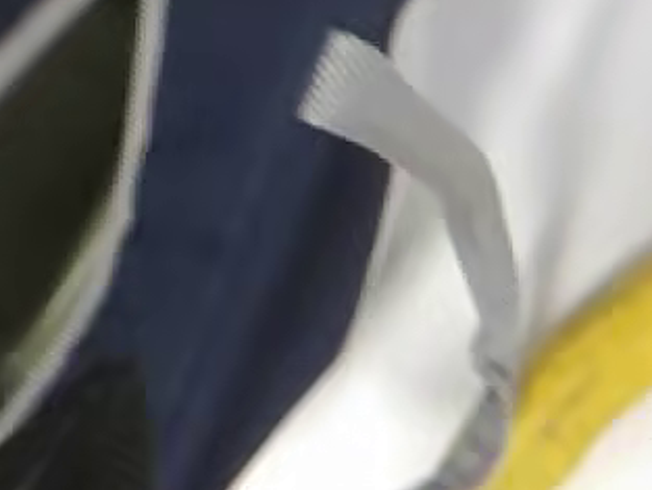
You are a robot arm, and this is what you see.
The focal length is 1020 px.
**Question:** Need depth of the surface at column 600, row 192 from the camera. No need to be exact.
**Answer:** 336 mm

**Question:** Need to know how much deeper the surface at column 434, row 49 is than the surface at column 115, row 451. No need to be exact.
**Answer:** 257 mm

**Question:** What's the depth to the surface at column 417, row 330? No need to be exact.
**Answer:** 360 mm

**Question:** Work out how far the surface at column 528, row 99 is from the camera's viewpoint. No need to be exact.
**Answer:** 349 mm

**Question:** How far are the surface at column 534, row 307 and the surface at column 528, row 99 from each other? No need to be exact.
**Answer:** 72 mm

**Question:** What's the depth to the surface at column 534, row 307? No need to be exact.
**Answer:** 343 mm

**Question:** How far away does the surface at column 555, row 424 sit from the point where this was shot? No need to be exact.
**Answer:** 326 mm

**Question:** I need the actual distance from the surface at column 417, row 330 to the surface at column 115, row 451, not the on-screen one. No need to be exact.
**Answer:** 256 mm

